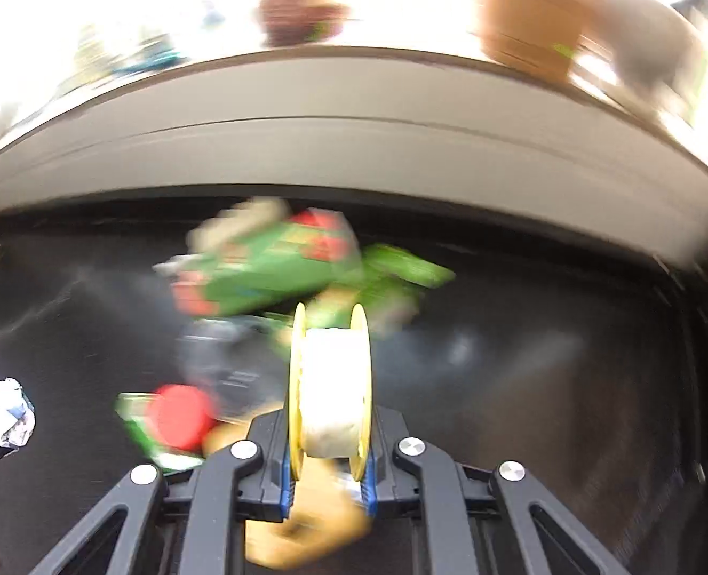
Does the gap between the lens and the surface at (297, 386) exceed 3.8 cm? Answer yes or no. Yes
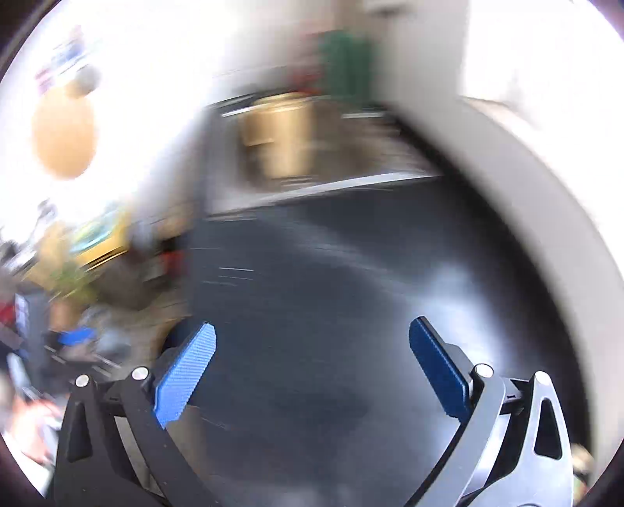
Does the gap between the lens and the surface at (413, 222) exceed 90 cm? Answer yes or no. No
